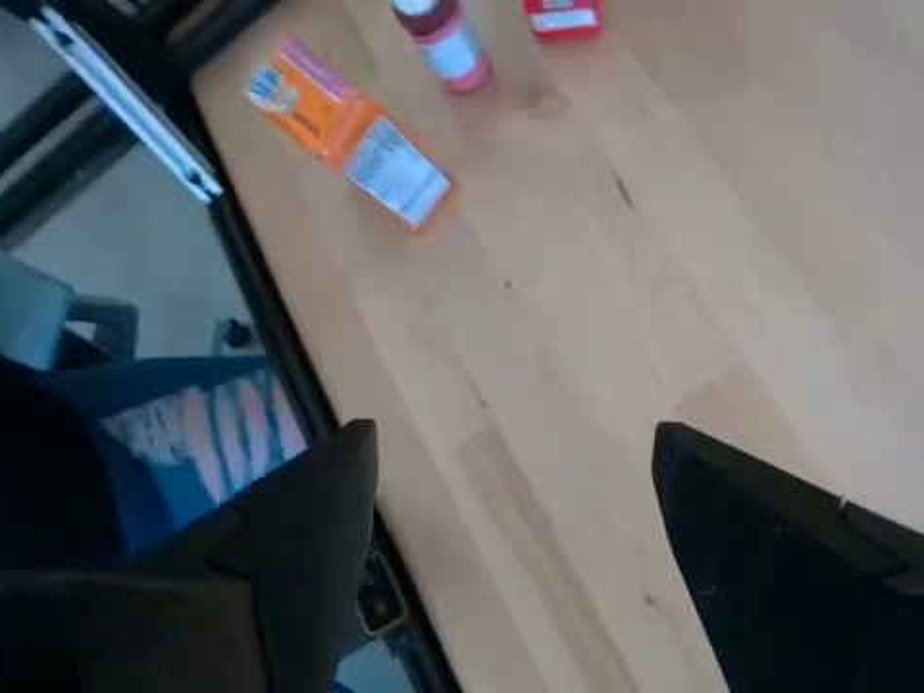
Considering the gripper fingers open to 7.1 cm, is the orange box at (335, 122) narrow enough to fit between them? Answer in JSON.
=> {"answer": true}
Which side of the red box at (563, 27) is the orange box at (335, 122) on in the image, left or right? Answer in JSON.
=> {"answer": "left"}
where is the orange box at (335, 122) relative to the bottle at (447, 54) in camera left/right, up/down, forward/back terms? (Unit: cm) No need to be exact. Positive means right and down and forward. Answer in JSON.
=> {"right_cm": -5, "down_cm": 7, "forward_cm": -7}
